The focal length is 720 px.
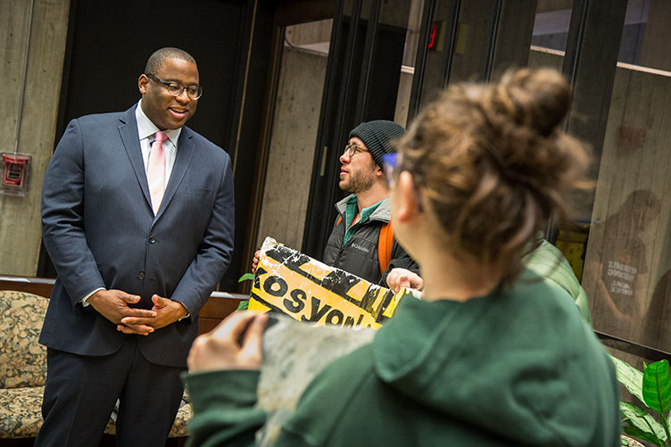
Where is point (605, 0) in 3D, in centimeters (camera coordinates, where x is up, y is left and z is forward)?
(103, -125, 332)

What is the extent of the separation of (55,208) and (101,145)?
0.25 metres

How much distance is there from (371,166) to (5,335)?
6.66ft

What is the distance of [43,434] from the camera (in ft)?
7.88

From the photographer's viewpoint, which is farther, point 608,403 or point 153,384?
point 153,384

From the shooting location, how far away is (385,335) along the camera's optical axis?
77 centimetres

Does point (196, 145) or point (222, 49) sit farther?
point (222, 49)

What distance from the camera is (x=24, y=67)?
5781 mm

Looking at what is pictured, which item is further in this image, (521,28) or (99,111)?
(99,111)

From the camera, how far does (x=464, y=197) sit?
74 centimetres

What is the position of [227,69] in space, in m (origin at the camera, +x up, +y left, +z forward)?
(1.39, 0.97, 6.50)

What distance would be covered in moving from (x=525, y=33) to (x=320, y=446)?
341 cm

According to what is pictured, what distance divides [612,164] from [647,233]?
35cm

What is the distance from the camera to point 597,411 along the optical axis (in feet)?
2.57

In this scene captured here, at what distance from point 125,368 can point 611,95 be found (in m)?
2.36

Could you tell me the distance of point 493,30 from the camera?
157 inches

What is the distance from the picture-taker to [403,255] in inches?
94.4

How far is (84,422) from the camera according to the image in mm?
2363

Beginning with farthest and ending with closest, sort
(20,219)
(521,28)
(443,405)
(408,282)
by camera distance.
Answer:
(20,219) → (521,28) → (408,282) → (443,405)

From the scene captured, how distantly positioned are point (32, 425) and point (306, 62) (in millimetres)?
4318

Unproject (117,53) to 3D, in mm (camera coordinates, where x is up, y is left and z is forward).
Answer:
(1418, 1825, 6020)

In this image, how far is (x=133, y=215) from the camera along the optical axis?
2369 mm

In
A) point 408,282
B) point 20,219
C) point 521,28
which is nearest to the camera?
point 408,282
